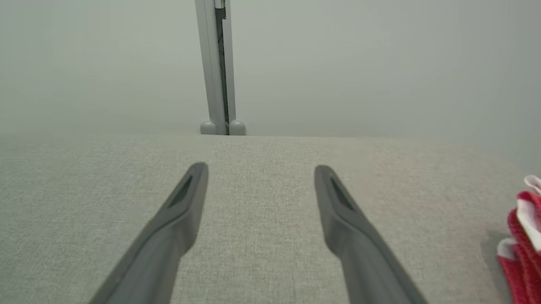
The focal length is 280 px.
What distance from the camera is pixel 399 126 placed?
65.4 centimetres

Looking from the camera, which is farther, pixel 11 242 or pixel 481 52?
pixel 481 52

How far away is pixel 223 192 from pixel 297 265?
0.331 feet

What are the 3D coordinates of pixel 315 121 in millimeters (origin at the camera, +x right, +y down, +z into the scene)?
(106, -76, 661)

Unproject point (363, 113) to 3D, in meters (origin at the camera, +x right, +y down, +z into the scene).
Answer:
(0.216, -0.090, 0.643)

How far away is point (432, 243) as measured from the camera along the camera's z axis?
21.3cm

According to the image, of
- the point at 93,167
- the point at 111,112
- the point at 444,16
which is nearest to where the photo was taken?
the point at 93,167

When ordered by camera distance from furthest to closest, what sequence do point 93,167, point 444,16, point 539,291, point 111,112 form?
point 111,112 → point 444,16 → point 93,167 → point 539,291

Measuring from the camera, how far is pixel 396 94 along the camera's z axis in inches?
24.20

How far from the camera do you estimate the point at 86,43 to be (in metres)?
0.570

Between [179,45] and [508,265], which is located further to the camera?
[179,45]

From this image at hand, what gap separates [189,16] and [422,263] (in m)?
0.565

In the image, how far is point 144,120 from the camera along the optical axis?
0.662 metres

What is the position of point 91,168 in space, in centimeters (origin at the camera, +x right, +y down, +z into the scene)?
(-19.5, 1.8, 28.9)

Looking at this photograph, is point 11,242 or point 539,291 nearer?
point 539,291

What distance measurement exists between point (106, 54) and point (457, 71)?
0.756 m

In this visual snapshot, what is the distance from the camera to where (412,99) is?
619 mm

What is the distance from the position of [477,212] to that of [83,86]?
2.486 ft

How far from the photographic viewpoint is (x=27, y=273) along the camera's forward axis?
17.9cm

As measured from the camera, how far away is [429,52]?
1.856ft

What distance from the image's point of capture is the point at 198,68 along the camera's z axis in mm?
596

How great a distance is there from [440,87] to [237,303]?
0.631 meters

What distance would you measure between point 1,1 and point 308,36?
2.107 ft
